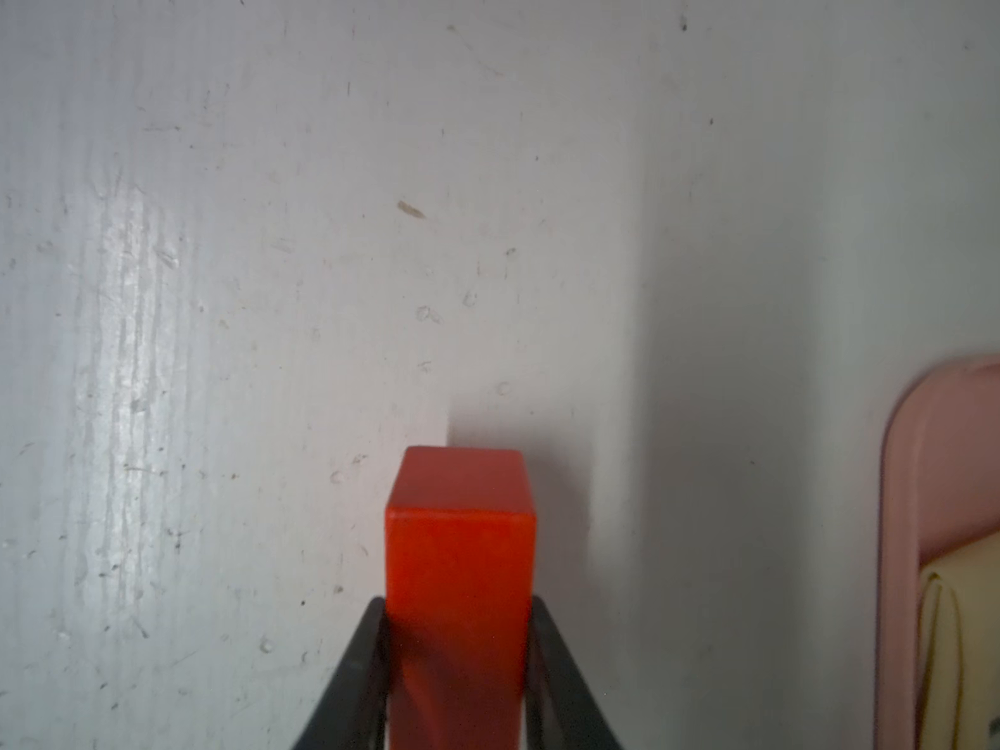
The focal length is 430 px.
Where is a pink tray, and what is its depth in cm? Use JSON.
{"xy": [904, 527], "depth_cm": 14.1}
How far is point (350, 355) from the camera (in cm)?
12.4
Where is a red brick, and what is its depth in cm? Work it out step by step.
Pixel: (458, 565)
Opposite edges: (386, 603), (531, 603)
Span in pixels = 531 - 386 = 145 px
Physical span ≈ 2.8 cm
Distance from the camera = focal length · physical span / span in pixels = 430 · 2.8 / 145 = 8.3 cm
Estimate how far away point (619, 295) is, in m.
0.14
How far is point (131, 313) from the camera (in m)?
0.12
